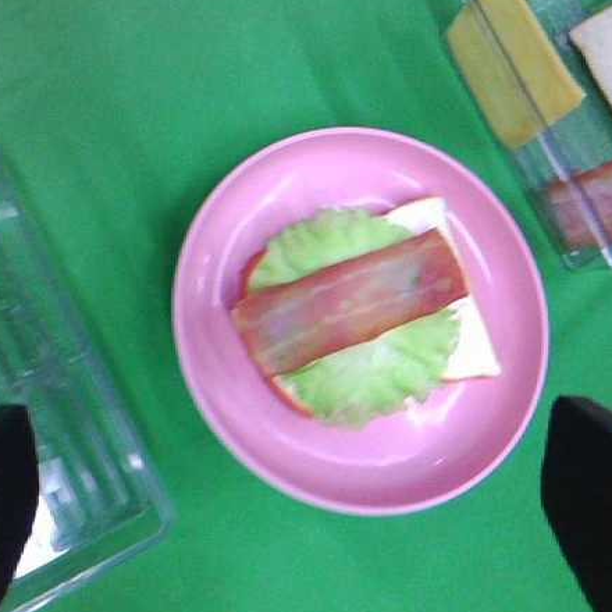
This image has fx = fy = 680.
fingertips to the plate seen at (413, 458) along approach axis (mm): 214
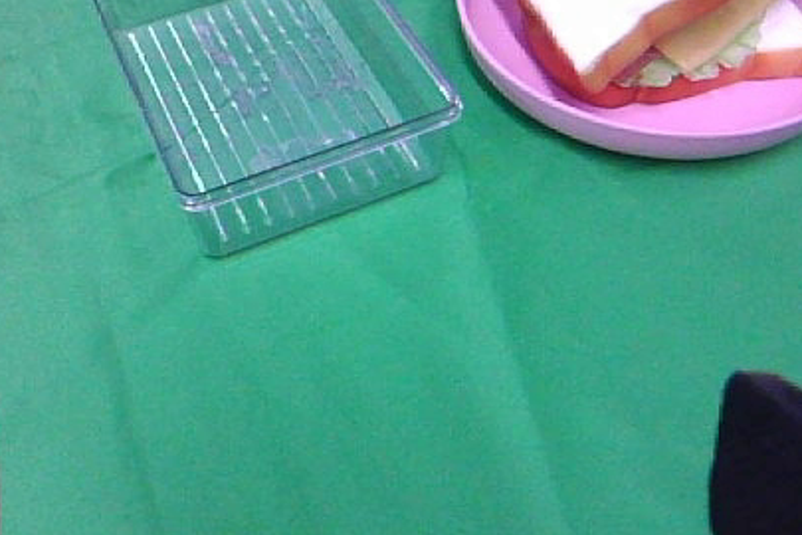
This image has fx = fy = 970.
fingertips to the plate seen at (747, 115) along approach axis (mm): 356
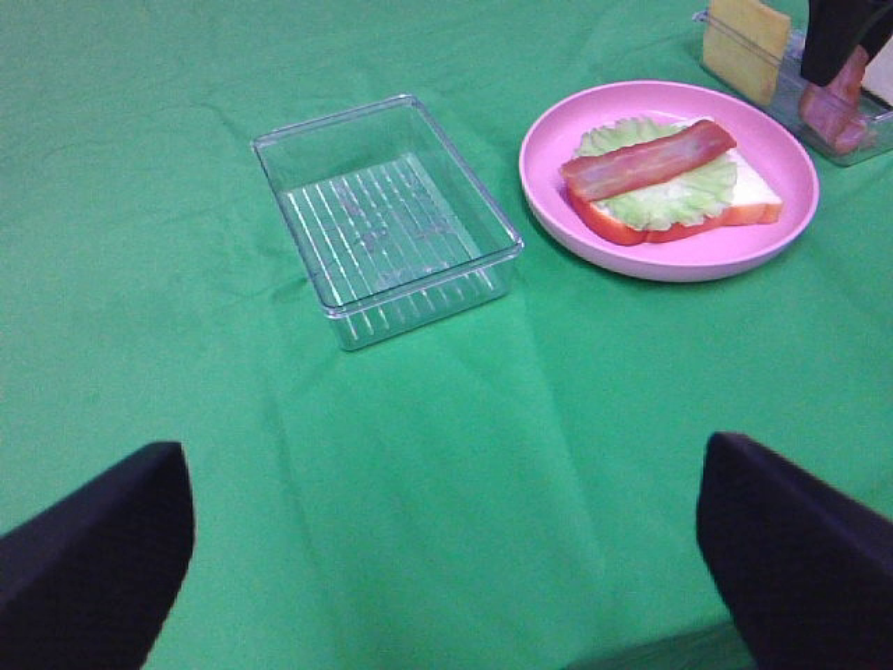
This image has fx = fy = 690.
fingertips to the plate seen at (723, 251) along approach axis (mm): 356
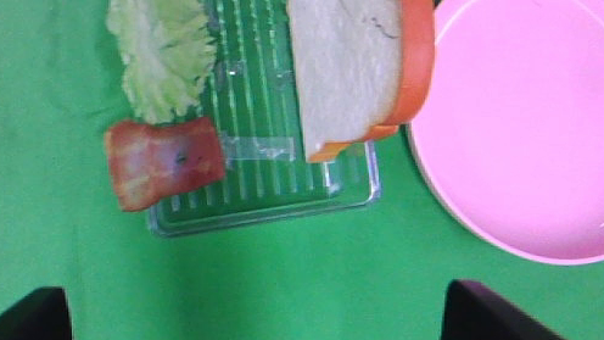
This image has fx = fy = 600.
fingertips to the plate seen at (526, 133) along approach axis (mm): 293
